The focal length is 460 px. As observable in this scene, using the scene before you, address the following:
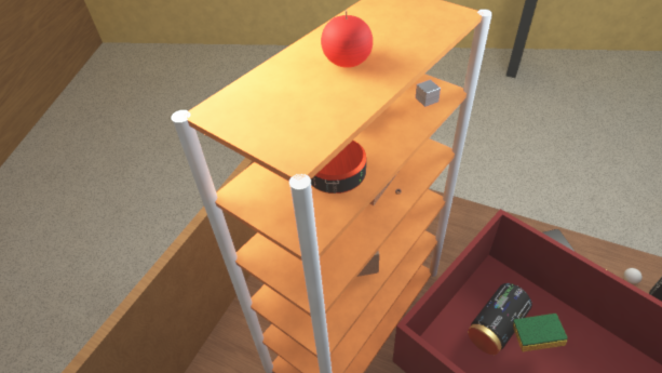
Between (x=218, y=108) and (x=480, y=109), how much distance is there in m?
2.504

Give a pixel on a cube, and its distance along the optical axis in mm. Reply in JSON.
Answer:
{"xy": [428, 93], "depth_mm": 727}

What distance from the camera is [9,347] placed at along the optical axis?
75.09 inches

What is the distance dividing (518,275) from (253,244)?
0.743m

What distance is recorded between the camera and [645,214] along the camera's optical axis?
217.8 centimetres

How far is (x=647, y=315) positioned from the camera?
94.5 cm

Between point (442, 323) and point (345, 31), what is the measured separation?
2.575ft

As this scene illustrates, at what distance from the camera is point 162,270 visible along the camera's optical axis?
0.869m

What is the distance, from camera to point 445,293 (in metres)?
1.047

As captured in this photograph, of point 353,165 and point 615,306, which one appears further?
point 615,306

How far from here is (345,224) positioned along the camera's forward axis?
59.0cm

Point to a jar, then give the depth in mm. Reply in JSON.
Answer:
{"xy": [499, 318], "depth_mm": 1002}

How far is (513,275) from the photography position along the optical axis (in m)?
1.165

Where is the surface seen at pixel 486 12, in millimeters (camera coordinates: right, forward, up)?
(232, 670, 259)

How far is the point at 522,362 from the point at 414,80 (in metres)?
0.757

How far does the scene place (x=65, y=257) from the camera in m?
2.186

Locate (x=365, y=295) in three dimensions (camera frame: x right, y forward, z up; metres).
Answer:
(0.063, 0.832, -0.193)
